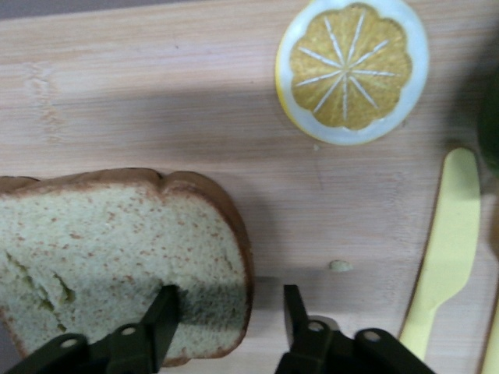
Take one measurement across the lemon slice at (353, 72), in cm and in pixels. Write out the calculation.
True size ≈ 5.9 cm
Opposite edges: (276, 72), (427, 72)
Size in pixels = 427 - 276 = 151 px
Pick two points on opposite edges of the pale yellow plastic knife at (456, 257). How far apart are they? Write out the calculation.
True size ≈ 2.2 cm
Opposite edges: (426, 250), (473, 261)
Size in pixels = sqrt((473 - 426)^2 + (261 - 250)^2) = 48 px
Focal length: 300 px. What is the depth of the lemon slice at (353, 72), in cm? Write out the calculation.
Distance = focal length * true size / size in pixels = 300 * 5.9 / 151 = 11.7 cm
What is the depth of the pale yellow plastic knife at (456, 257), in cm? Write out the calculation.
Distance = focal length * true size / size in pixels = 300 * 2.2 / 48 = 13.8 cm
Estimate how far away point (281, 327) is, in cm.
17.0
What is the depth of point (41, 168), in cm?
14.9
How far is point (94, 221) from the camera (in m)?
0.141
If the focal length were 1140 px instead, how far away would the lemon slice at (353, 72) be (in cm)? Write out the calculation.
Distance = focal length * true size / size in pixels = 1140 * 5.9 / 151 = 44.5 cm
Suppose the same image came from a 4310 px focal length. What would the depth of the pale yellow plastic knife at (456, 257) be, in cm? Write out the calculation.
Distance = focal length * true size / size in pixels = 4310 * 2.2 / 48 = 197.5 cm
